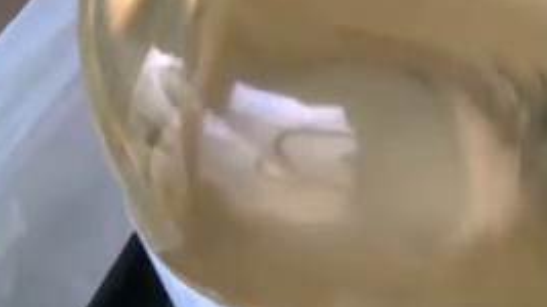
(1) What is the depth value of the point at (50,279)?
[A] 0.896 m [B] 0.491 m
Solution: B
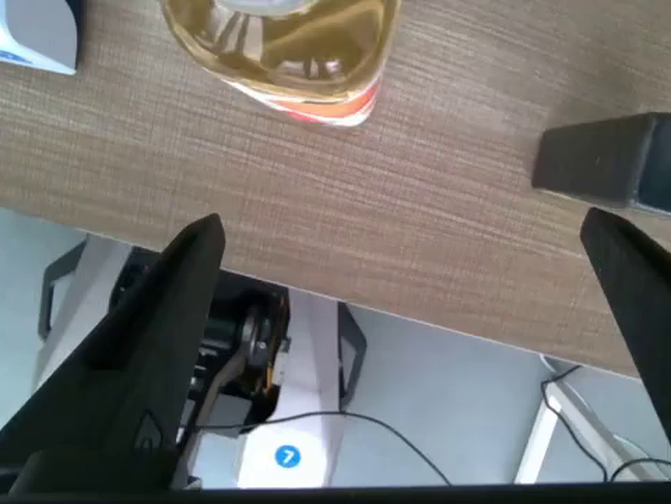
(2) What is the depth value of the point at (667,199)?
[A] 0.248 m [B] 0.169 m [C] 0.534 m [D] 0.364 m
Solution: B
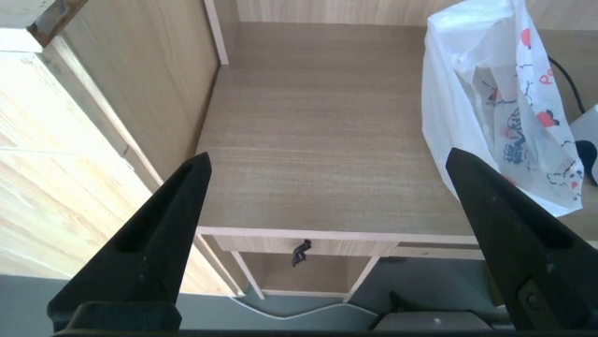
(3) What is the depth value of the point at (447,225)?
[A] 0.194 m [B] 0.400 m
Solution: B
